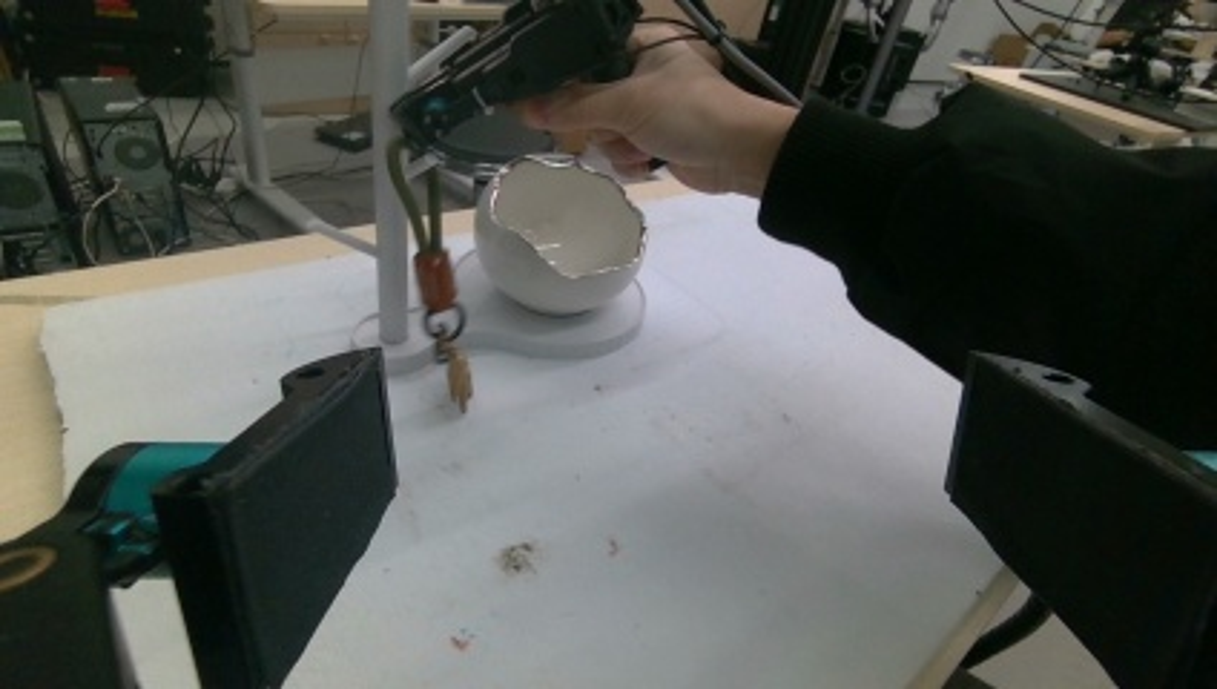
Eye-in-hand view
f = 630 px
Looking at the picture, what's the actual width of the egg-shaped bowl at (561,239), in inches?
Probably around 5.3 inches.
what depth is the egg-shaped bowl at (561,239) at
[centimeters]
The egg-shaped bowl at (561,239) sits about 53.4 centimeters away.
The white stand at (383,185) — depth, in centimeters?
The white stand at (383,185) sits about 37.5 centimeters away.
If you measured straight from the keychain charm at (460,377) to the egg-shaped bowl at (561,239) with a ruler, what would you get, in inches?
About 6.9 inches apart.
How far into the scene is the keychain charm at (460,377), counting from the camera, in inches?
I'd estimate 16.1 inches.
